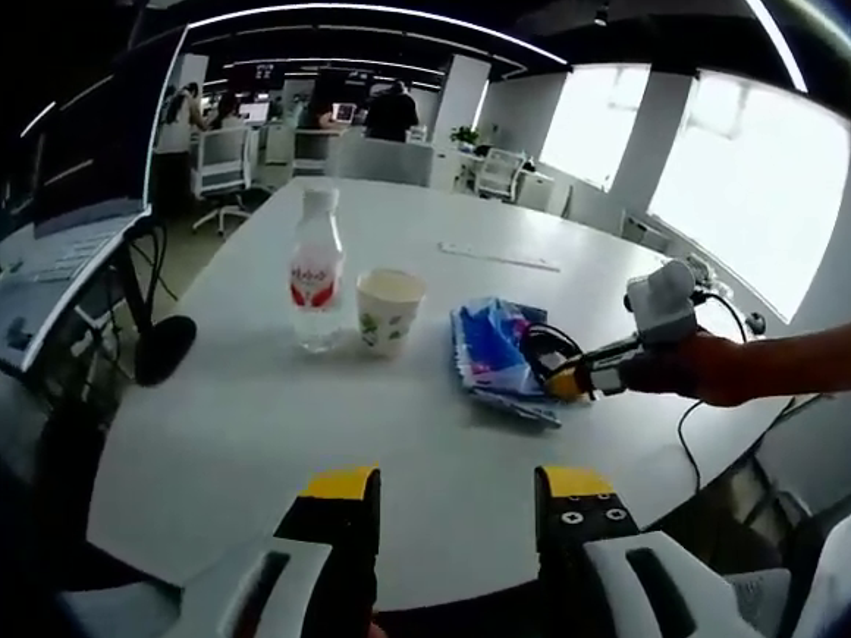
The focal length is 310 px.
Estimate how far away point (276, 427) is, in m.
0.23
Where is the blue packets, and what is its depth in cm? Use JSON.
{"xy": [492, 351], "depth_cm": 33.7}
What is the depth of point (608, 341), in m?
0.50
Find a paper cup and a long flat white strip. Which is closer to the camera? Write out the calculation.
Paper cup: at (388, 308), depth ≈ 29.2 cm
Long flat white strip: at (502, 258), depth ≈ 65.9 cm
Compare the depths: 29.2 < 65.9
Closer to the camera: paper cup
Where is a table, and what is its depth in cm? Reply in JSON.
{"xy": [244, 426], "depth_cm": 22.0}
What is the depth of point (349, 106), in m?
2.50
